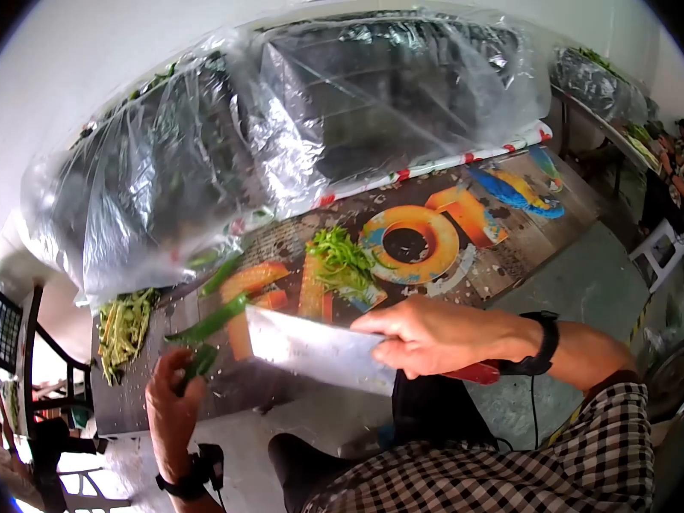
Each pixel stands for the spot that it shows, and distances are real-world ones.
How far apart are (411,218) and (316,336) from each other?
0.24m

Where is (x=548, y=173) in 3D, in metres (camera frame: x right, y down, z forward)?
(0.465, -0.192, 0.435)

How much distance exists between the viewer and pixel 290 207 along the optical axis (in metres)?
0.41

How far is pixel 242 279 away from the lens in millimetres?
384

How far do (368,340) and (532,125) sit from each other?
0.68 metres

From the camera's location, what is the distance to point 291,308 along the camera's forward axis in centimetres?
34.8

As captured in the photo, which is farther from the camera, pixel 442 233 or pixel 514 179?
pixel 514 179

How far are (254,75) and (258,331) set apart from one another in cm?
34.3

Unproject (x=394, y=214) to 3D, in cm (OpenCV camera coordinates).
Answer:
(8.4, -6.7, 41.2)

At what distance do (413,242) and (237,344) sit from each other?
0.29m

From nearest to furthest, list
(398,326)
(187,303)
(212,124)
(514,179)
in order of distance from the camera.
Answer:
(398,326)
(212,124)
(187,303)
(514,179)

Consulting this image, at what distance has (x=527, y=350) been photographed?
166mm

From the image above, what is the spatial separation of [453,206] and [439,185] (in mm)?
60

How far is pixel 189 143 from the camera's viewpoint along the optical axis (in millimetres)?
280

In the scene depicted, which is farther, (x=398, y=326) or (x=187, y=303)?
(x=187, y=303)

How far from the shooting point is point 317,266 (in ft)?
1.23

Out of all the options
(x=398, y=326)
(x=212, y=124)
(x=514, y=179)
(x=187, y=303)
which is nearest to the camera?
(x=398, y=326)

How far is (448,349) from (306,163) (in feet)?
0.93

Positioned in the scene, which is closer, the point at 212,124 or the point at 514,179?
the point at 212,124

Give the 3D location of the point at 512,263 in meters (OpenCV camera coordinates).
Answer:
(0.257, 0.009, 0.337)

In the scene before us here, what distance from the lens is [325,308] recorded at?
1.118 feet

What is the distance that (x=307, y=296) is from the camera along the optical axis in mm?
354

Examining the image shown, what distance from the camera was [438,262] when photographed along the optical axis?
35.5 cm
